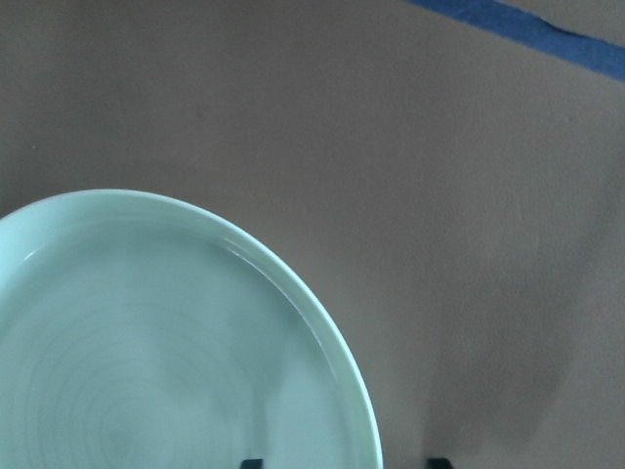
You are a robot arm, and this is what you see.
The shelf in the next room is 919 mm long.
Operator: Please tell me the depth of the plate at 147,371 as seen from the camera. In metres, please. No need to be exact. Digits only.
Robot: 0.18
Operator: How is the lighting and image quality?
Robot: Dim and slightly blurry
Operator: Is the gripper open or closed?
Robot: The gripper looks open, with its two dark tips apart at the bottom edge.
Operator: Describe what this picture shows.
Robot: A pale green round dish sits on a plain brownish-grey surface, with a strip of blue tape in the upper right corner and two dark tips at the bottom edge.
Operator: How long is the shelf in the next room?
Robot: 919 mm
